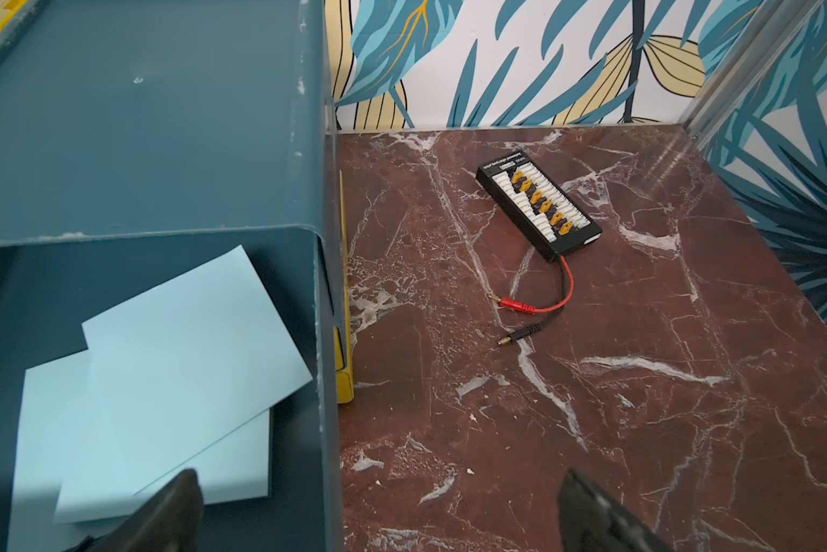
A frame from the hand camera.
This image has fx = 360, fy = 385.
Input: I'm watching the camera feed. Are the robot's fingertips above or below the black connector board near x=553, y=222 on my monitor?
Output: below
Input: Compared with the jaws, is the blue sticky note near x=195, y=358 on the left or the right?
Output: left
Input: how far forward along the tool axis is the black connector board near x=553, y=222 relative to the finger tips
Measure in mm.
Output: about 331 mm
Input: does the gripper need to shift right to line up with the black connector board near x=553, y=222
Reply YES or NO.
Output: YES
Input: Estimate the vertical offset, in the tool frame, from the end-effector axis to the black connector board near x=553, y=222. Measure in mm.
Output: down 39 mm
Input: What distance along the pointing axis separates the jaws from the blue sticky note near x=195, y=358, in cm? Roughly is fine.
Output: about 7 cm
